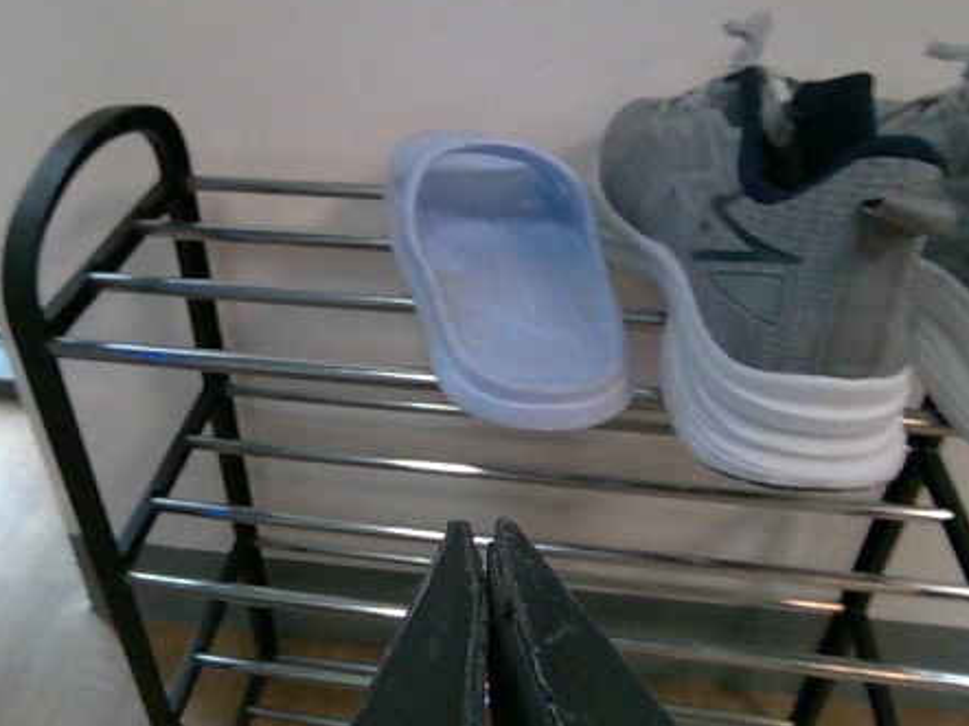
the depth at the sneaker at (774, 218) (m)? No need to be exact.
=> 0.27 m
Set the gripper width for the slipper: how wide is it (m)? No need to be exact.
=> 0.09 m
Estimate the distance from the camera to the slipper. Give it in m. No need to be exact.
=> 0.42 m
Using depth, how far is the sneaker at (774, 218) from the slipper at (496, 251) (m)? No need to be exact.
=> 0.16 m
